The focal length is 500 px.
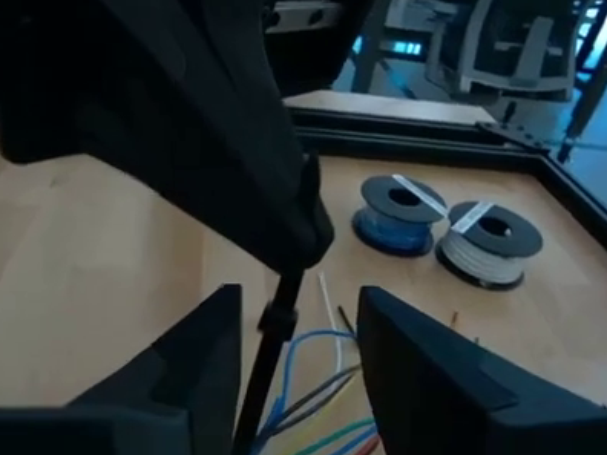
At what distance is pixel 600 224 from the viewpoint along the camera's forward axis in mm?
462

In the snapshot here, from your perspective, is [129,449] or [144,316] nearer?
[129,449]

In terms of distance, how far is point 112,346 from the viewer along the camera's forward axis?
27.0cm

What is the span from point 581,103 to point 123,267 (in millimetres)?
2725

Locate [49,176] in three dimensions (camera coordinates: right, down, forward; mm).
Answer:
(-211, -42, 390)

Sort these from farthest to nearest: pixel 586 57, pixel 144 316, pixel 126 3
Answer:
pixel 586 57, pixel 144 316, pixel 126 3

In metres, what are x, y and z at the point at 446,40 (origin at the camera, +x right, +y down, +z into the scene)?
(0.588, -0.775, 2.095)

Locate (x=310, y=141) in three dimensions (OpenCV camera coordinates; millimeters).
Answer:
(6, -86, 499)

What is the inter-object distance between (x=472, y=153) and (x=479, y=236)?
18.8 cm

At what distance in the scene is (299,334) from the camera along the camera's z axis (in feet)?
1.005

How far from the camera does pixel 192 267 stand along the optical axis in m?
0.336

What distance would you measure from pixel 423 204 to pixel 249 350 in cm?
18.7

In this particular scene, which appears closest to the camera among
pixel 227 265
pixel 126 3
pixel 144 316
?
pixel 126 3

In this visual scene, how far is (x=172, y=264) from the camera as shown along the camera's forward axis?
1.097 feet

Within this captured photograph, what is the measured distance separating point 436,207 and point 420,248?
0.034m

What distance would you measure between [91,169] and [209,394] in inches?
15.39

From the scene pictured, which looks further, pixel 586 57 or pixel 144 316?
pixel 586 57

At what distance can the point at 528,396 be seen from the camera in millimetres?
64

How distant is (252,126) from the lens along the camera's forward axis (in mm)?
106

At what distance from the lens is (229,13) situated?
0.342 feet

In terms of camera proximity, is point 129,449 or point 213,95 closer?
point 129,449

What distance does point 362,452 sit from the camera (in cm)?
25.1

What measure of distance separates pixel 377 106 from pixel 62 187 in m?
0.393
